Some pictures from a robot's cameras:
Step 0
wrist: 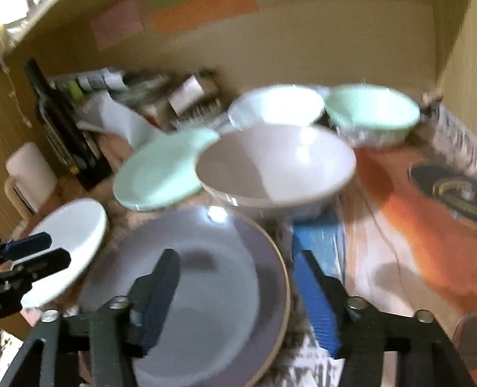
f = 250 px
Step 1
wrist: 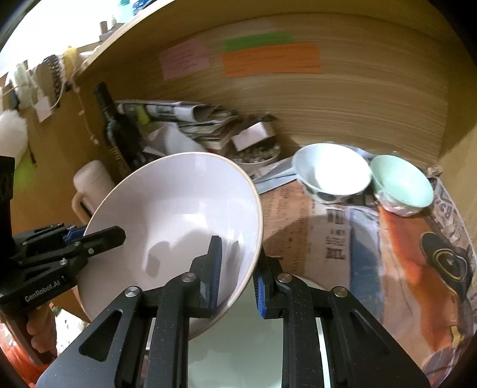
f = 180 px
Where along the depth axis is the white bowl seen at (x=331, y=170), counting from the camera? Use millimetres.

approx. 327mm

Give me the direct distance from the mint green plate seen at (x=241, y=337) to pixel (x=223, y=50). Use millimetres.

approx. 492mm

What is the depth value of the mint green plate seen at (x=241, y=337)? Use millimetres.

approx. 156mm

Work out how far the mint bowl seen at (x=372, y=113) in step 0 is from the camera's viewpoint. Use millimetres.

approx. 341mm

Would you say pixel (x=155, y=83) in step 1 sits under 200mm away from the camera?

no

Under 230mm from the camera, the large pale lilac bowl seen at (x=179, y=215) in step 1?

yes

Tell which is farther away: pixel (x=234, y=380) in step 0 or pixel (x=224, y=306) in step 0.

pixel (x=224, y=306) in step 0

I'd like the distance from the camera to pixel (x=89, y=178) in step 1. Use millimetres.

approx. 281mm

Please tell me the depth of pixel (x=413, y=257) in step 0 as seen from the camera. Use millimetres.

approx. 159mm

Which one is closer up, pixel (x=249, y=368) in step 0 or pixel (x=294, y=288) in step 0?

pixel (x=249, y=368) in step 0

